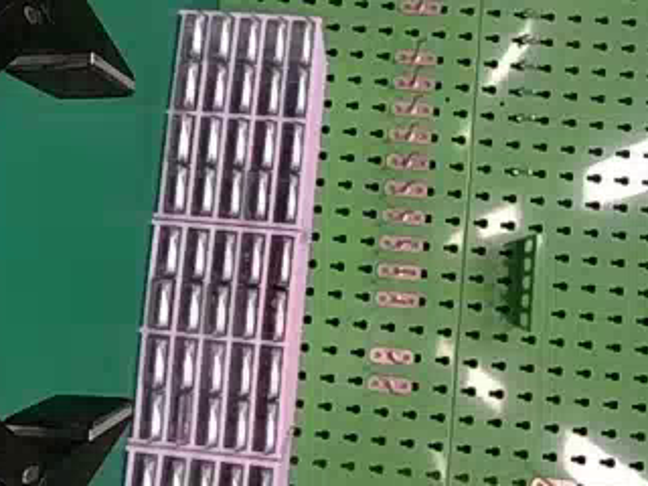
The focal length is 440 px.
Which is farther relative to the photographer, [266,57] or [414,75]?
[414,75]

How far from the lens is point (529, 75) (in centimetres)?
78.9

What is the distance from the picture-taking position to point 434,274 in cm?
77.3

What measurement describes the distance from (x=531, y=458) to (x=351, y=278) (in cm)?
43.7

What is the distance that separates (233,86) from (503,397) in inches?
26.80

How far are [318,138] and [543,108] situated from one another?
41.4 centimetres

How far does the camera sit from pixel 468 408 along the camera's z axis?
74.6 cm

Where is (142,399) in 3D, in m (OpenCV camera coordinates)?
(-0.263, 0.228, 0.639)

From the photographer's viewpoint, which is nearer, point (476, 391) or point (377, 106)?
point (476, 391)

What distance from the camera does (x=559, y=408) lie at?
2.398ft

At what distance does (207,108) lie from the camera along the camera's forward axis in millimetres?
672

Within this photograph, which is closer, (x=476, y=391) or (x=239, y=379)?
(x=239, y=379)

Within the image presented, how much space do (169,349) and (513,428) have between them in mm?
583

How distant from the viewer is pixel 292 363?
703 mm

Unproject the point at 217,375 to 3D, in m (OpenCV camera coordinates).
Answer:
(-0.153, 0.192, 0.635)

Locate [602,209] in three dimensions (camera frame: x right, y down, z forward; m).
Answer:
(0.498, -0.060, 0.760)

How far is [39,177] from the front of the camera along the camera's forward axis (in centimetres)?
44.2

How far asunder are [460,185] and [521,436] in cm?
45.0

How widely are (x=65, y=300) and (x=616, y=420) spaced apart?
0.854 meters

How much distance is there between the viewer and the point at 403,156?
0.795m

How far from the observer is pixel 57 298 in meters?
0.477
